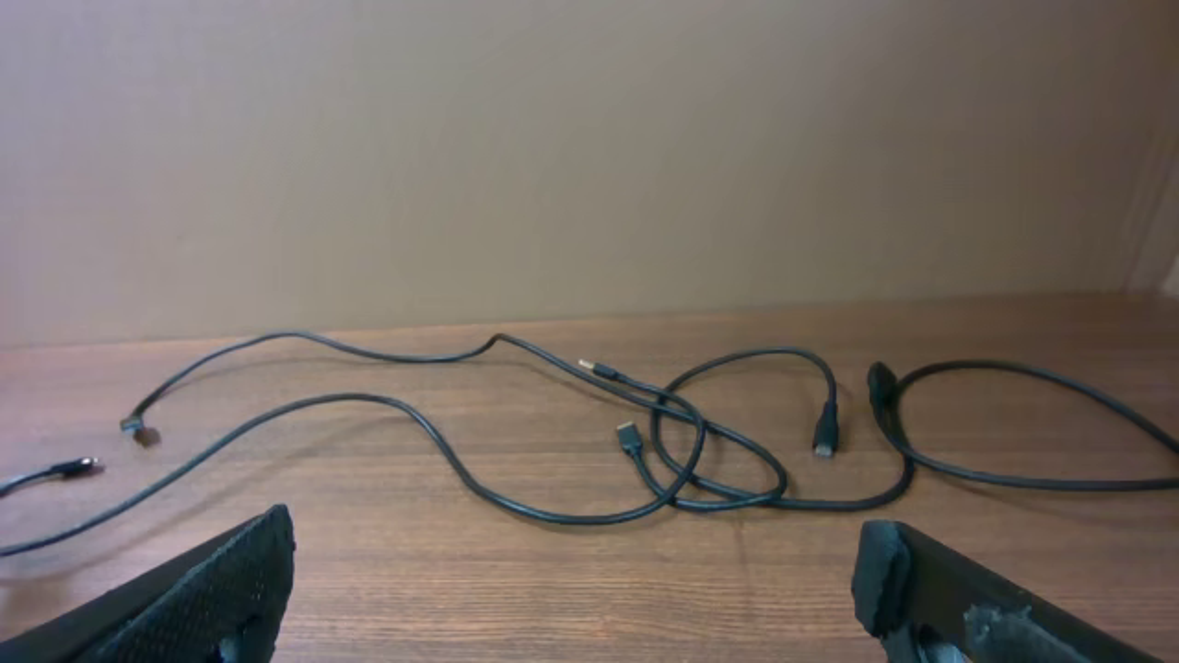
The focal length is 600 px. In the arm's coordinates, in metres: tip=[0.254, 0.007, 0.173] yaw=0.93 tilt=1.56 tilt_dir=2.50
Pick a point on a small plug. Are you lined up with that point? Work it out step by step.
Small plug: at (829, 420)
Going straight down, the gripper lands: below the picture
Gap right in the picture ~ 0.158 m
Gap up in the picture ~ 0.277 m
Picture right, in the arm's axes = (cos(yaw), sin(yaw)) = (cos(0.93), sin(0.93)) = (0.598, 0.802)
Picture up, in the arm's axes = (-sin(yaw), cos(yaw)) = (-0.802, 0.598)
Move = gap right * picture right + gap up * picture up = 0.158 * (0.598, 0.802) + 0.277 * (-0.802, 0.598) = (-0.128, 0.292) m
Goal = tip + move = (0.254, 0.007) + (-0.128, 0.292) = (0.126, 0.299) m
Distance to move = sqrt((-0.128)**2 + 0.292**2) = 0.319 m
Lined up (within 0.02 m)? 0.319 >= 0.02, so no
